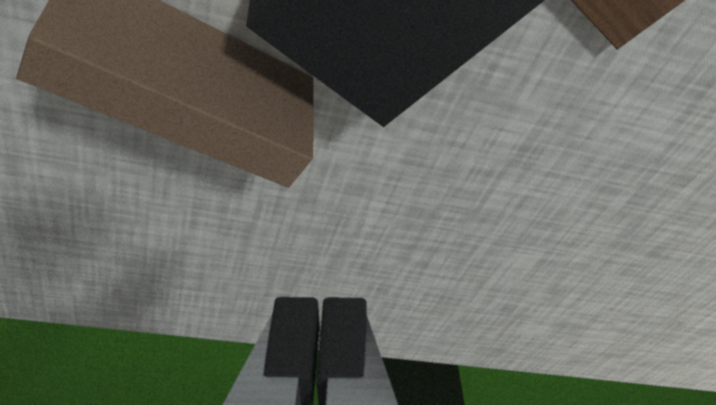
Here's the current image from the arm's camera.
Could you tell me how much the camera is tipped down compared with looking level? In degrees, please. Around 42 deg.
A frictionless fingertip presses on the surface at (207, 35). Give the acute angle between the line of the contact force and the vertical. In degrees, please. Around 90 deg.
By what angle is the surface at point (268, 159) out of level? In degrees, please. Around 0 deg.
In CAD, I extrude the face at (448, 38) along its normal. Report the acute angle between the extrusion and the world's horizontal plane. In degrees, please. Around 90 deg.
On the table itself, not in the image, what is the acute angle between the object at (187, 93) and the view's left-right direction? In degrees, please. Around 34 deg.
